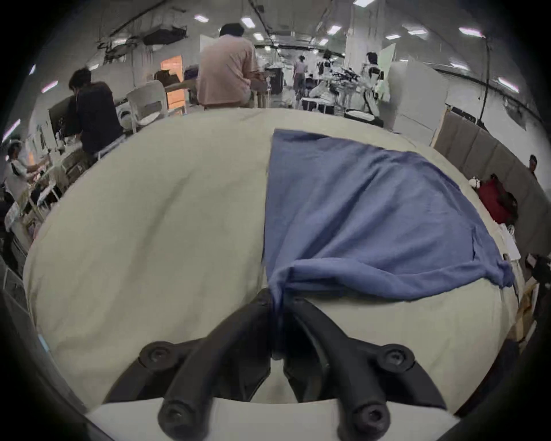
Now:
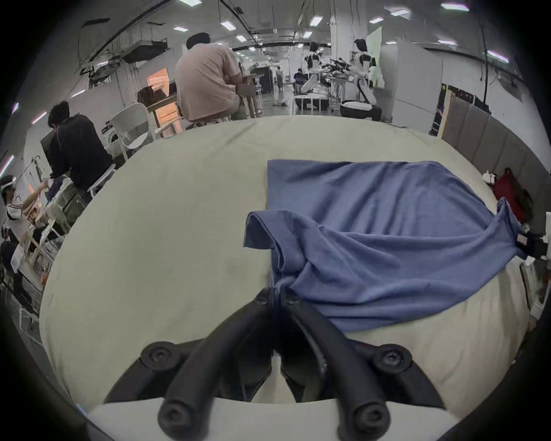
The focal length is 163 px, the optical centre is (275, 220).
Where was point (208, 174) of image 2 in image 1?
[225, 136]
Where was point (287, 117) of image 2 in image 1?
[294, 110]
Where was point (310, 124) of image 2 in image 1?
[313, 117]
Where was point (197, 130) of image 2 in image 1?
[210, 111]
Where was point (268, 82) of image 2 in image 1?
[278, 83]
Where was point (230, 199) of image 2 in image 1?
[244, 150]
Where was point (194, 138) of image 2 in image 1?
[209, 116]
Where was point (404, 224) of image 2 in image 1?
[381, 176]
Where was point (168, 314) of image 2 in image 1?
[179, 212]
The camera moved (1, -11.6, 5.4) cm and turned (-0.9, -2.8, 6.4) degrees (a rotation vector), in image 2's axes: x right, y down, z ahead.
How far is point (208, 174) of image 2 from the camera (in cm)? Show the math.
In image 1: (225, 136)
Lens distortion: too large to triangulate
Depth: about 35.5 cm
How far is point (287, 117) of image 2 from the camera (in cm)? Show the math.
In image 1: (294, 110)
Lens distortion: too large to triangulate
Depth: about 66.7 cm
